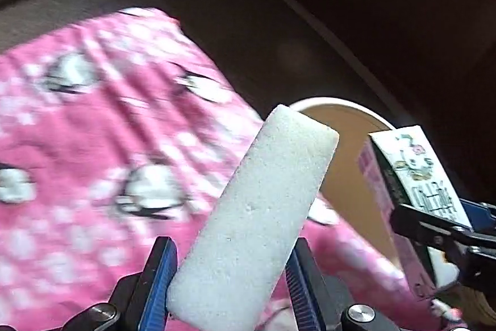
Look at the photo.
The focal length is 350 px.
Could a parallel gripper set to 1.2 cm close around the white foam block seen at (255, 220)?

No

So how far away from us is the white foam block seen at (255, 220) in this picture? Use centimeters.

Approximately 10.8 cm.

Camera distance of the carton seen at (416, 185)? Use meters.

Maybe 0.204 m.

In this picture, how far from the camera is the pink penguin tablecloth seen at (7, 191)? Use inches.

I'd estimate 8.9 in.

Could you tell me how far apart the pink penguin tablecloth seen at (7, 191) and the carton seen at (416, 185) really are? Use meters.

They're about 0.291 m apart.

